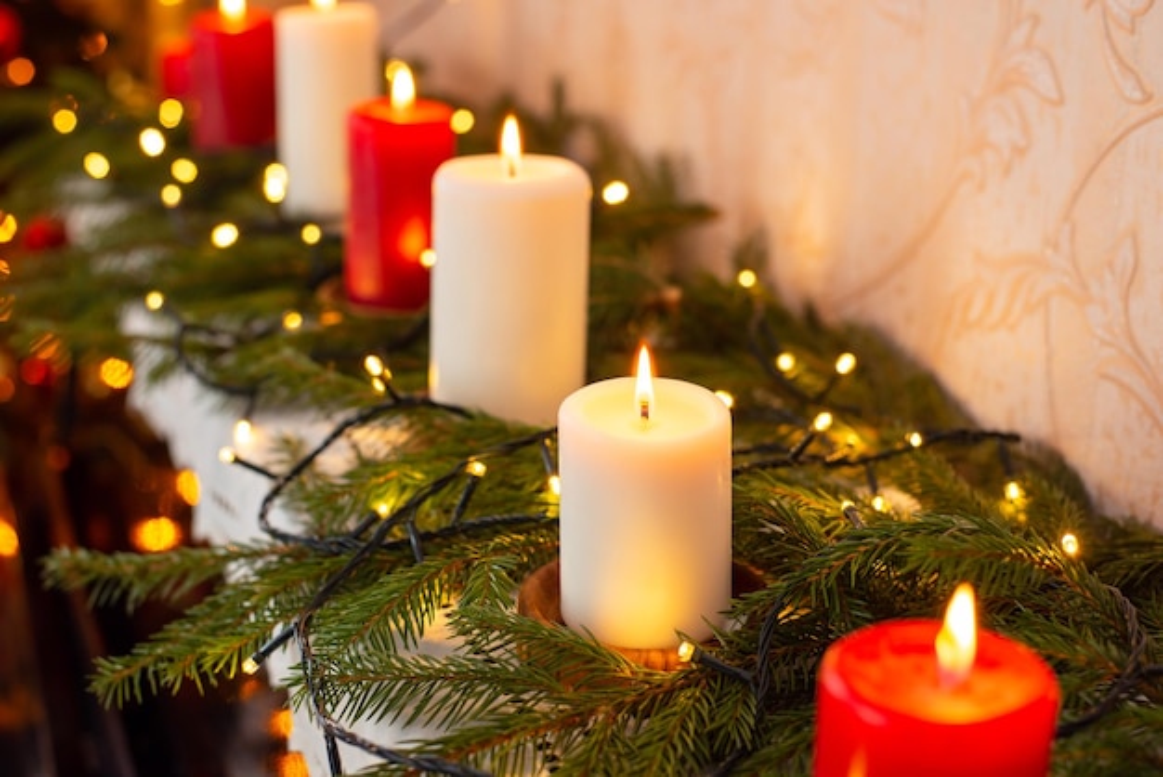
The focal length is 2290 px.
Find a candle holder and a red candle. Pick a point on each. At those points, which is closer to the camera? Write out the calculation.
Candle holder: at (651, 658), depth ≈ 90.2 cm
Red candle: at (392, 196), depth ≈ 123.4 cm
Depths: 90.2 < 123.4
Closer: candle holder
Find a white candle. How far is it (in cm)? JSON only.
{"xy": [508, 283], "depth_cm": 107.8}
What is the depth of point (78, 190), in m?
1.560
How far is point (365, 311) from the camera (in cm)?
125.1
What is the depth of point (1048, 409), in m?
1.065
